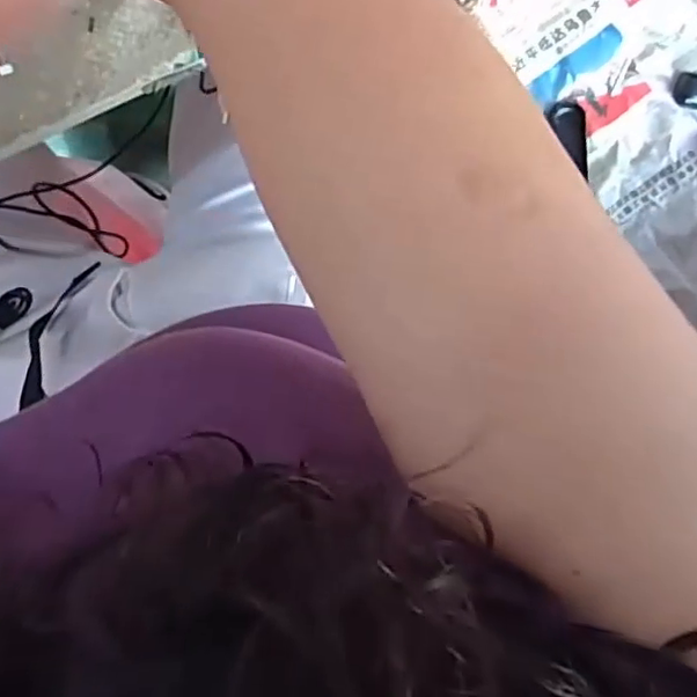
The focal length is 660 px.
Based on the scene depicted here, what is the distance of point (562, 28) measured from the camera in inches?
27.39

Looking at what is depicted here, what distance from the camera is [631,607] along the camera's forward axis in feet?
0.428

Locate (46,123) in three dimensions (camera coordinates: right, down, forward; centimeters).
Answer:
(-17.7, -13.6, 38.0)

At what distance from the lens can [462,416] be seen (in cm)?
14.8

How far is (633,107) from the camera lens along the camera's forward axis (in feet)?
2.406

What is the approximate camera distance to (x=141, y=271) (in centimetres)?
47.4

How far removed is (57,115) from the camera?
379 mm

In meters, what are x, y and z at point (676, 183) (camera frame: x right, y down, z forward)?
(0.395, -0.202, 0.757)

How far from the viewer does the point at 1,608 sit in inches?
6.55

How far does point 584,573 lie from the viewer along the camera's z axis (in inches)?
5.33

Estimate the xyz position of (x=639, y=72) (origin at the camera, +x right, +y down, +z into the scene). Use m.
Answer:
(0.346, -0.329, 0.725)

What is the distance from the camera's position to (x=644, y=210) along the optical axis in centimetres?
76.8
